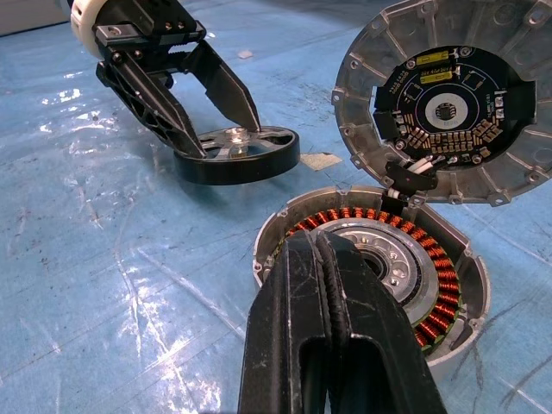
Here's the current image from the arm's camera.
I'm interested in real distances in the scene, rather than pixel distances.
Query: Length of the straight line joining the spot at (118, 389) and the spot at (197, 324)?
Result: 4.0 cm
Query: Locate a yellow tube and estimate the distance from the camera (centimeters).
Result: I can't answer that: there isn't a yellow tube in the photo.
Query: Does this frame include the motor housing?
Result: yes
